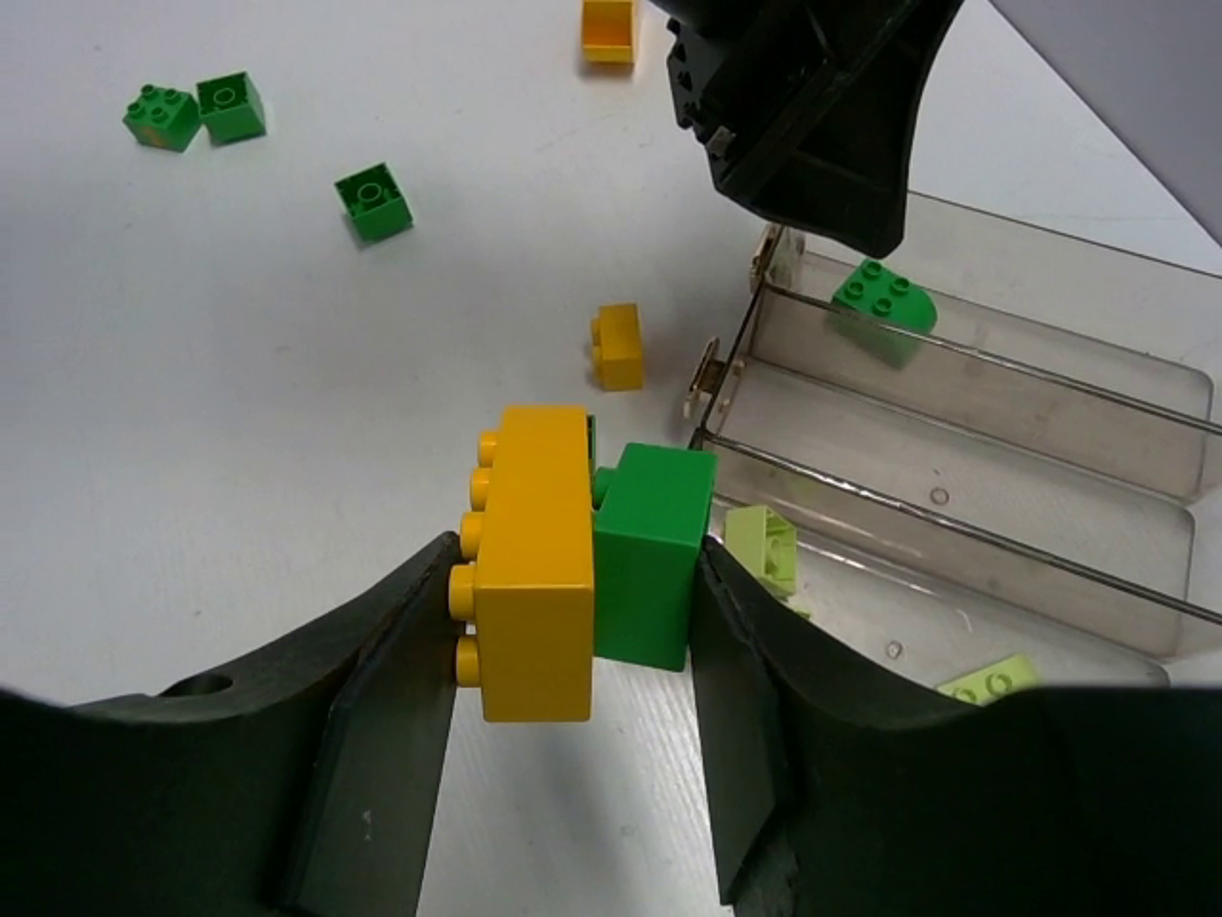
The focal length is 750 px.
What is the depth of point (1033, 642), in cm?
32.6
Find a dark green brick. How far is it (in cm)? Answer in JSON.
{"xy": [231, 106], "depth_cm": 45.5}
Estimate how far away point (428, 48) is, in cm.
49.5
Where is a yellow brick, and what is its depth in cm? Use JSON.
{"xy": [617, 352], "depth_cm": 35.8}
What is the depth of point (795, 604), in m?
0.34
